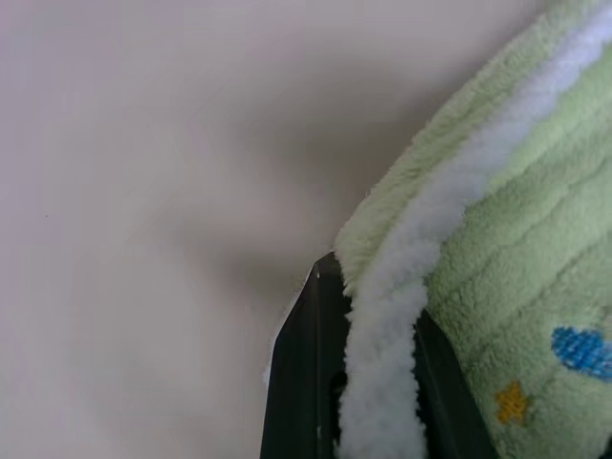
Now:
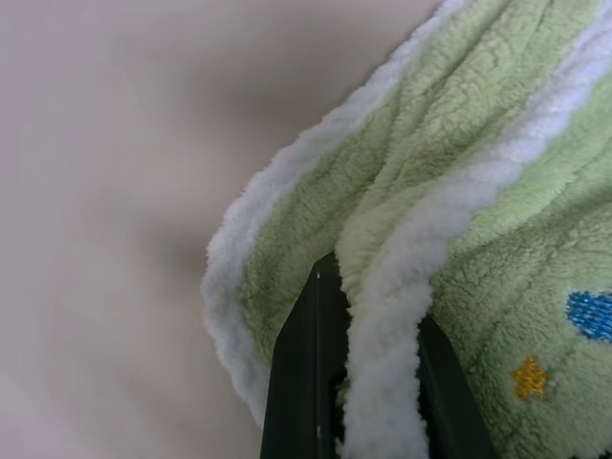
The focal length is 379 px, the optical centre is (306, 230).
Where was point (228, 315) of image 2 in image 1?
hidden
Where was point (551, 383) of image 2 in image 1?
moved
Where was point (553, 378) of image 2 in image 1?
moved
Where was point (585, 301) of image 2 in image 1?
moved
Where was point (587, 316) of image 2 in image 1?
moved
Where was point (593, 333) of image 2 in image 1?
moved
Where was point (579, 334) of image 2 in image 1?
moved
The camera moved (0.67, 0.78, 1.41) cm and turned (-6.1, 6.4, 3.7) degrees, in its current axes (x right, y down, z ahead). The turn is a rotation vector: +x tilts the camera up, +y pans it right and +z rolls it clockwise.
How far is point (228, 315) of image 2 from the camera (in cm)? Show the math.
Match in image 1: hidden, so can't triangulate
Depth by eye ≈ 8.7 cm
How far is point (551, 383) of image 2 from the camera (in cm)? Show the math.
Match in image 1: it moved, so can't triangulate
Depth by eye ≈ 7.7 cm
